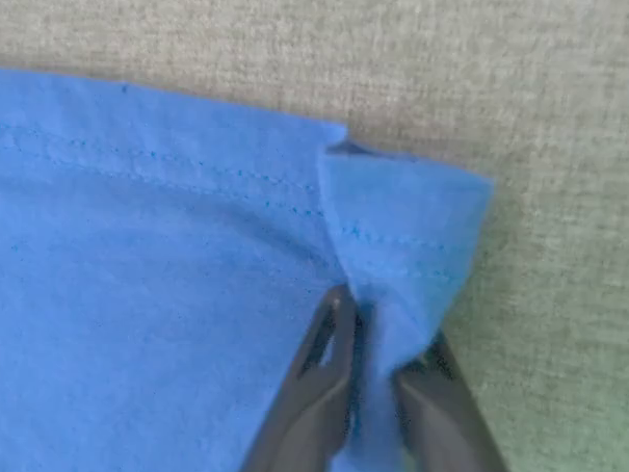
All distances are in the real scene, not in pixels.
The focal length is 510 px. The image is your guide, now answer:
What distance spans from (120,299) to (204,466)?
0.144 ft

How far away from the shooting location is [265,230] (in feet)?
0.368

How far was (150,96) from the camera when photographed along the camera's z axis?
118 mm

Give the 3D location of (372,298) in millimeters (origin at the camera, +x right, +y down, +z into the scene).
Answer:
(10, 11, 89)

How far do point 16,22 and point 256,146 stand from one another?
79 mm

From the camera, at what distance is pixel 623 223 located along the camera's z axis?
0.279ft

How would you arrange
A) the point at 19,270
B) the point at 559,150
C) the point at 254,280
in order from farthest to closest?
1. the point at 19,270
2. the point at 254,280
3. the point at 559,150

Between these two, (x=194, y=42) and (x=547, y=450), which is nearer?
(x=547, y=450)

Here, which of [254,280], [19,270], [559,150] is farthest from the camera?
[19,270]

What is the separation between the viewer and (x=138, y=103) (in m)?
0.119

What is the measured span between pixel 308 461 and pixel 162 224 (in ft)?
0.241

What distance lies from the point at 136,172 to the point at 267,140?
34 millimetres

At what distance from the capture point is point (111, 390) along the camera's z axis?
131 millimetres

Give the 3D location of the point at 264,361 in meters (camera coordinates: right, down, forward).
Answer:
(-0.011, 0.028, 0.114)

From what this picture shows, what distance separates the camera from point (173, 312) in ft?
0.407

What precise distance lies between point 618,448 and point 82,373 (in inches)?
4.82

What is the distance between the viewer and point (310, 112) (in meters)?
0.108

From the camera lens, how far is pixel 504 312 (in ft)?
0.313

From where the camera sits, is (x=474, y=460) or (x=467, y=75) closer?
(x=474, y=460)

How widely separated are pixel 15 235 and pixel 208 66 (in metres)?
0.068

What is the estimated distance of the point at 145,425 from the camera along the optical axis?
128 millimetres

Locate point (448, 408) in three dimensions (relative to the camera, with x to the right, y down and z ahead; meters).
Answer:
(0.018, 0.024, 0.069)

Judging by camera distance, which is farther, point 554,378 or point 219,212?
point 219,212
